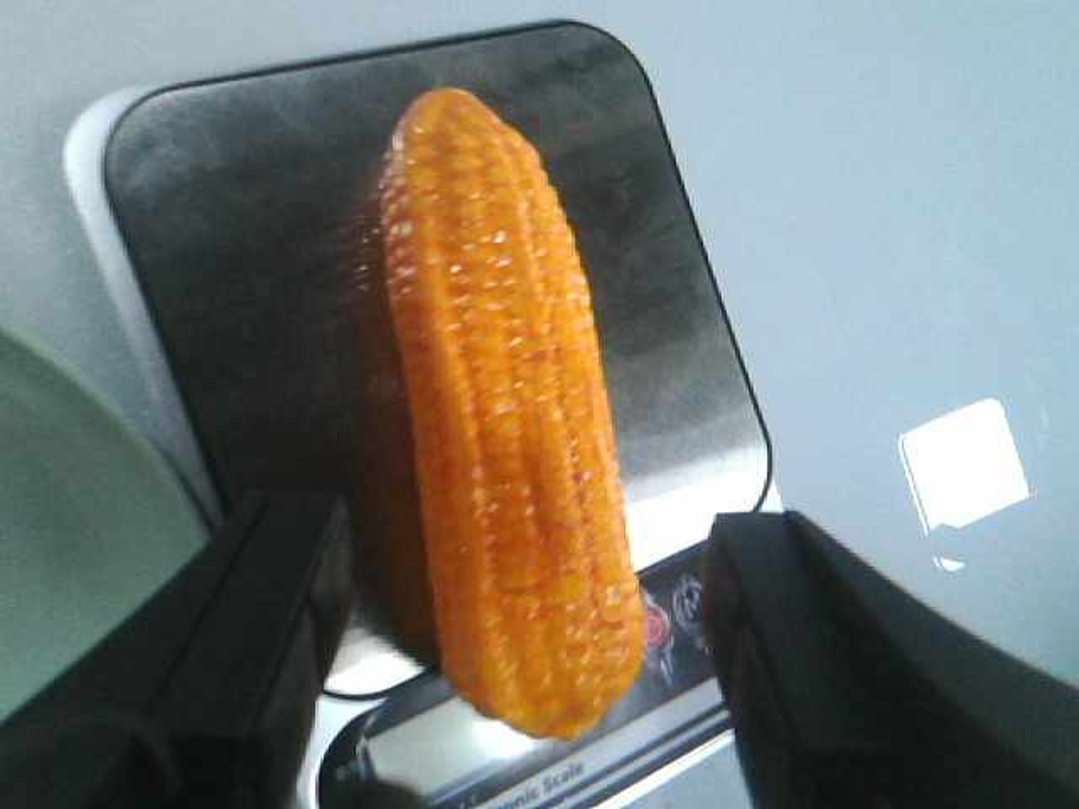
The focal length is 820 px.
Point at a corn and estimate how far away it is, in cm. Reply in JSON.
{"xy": [533, 580], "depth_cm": 15.8}
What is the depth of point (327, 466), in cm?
18.2
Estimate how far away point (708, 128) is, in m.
0.280
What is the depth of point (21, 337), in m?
0.171
